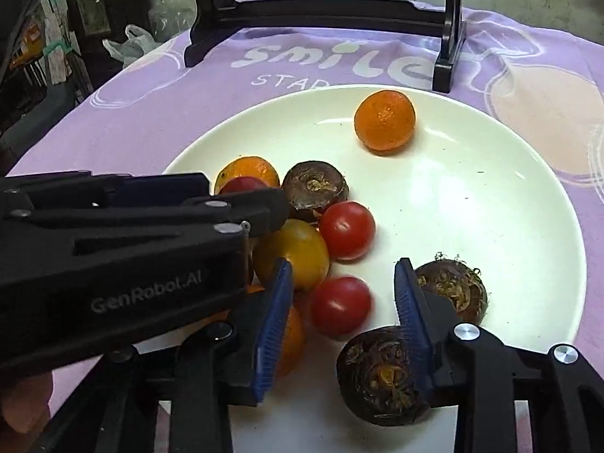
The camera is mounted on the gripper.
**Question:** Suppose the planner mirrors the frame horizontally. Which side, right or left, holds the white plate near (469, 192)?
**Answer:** left

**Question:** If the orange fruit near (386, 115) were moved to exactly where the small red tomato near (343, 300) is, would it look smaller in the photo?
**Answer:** no

